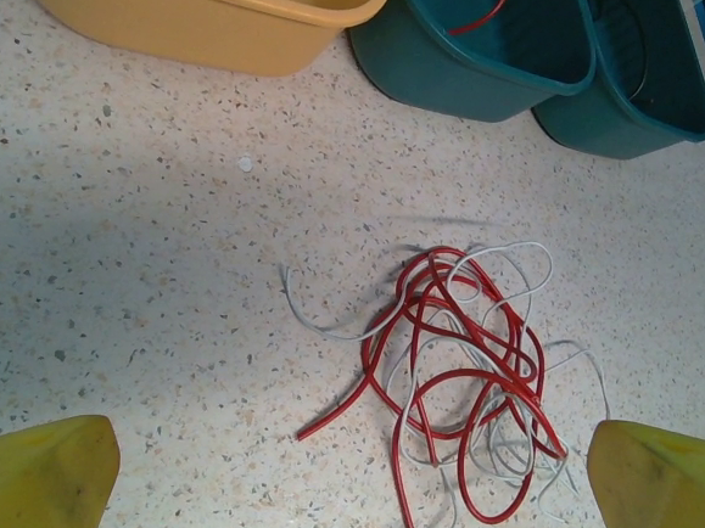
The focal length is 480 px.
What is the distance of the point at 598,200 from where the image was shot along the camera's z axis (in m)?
0.394

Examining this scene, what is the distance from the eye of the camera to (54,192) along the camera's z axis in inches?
7.25

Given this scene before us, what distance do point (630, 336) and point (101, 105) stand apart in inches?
15.11

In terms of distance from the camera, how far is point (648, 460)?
0.076 meters

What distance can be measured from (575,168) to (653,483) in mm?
360

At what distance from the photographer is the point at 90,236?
0.187 metres

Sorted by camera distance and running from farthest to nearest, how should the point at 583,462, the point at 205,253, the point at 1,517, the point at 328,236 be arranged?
the point at 583,462, the point at 328,236, the point at 205,253, the point at 1,517

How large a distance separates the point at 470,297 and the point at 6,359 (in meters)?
0.231

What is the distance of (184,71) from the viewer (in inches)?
8.96

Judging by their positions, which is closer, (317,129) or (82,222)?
(82,222)

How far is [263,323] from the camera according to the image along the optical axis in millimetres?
216

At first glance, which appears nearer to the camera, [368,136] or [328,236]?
[328,236]

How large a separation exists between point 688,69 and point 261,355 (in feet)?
1.432

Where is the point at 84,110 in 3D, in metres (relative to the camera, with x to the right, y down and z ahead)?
(-0.114, -0.065, 0.199)

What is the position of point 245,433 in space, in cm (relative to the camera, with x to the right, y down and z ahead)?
(-4.5, 7.2, 19.9)

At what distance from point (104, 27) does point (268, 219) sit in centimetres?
10.5

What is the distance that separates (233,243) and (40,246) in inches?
2.98

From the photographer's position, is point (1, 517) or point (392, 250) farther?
point (392, 250)

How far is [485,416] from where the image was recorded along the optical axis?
10.33 inches

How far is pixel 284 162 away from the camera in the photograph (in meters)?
0.244

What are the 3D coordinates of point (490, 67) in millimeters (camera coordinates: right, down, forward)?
(71, -102, 247)

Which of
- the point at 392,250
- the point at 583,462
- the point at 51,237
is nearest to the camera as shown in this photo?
the point at 51,237

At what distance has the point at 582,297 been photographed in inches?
13.72
